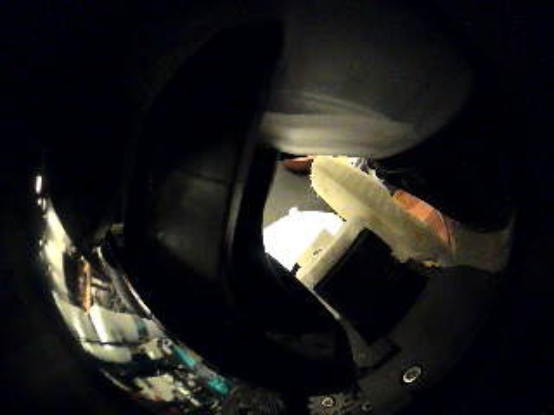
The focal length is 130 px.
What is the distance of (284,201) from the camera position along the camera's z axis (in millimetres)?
412

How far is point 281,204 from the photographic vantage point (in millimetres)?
409
